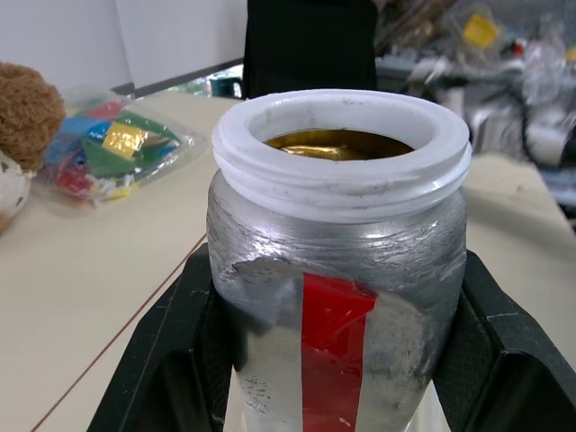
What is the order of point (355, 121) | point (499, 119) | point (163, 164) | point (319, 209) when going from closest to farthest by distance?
point (319, 209)
point (355, 121)
point (499, 119)
point (163, 164)

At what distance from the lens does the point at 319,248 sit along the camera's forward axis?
5.4 centimetres

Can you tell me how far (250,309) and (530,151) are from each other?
344mm

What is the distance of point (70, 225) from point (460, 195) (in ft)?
1.344

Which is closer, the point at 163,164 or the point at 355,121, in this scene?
the point at 355,121

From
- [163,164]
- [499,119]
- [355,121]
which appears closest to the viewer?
[355,121]

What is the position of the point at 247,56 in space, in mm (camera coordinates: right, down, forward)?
(-117, -477, 1051)

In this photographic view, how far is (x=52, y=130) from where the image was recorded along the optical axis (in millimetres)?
321

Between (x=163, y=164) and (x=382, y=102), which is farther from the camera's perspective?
(x=163, y=164)

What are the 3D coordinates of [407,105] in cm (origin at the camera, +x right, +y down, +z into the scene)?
(2.3, -2.2, 6.9)

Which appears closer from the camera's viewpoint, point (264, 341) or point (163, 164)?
point (264, 341)

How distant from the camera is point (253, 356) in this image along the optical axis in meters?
0.068

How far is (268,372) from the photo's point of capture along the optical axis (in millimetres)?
68

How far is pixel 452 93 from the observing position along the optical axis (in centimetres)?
32.0

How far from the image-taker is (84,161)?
1.253 ft

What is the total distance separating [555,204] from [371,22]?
2.143 ft

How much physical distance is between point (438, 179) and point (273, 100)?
1.40 inches

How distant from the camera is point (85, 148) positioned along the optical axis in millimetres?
388

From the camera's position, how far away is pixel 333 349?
0.198 feet

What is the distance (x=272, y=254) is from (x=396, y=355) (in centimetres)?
2.9

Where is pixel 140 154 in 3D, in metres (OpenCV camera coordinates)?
(-0.172, -0.073, 0.415)

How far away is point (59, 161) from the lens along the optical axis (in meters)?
0.373

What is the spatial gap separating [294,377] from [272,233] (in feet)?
0.096
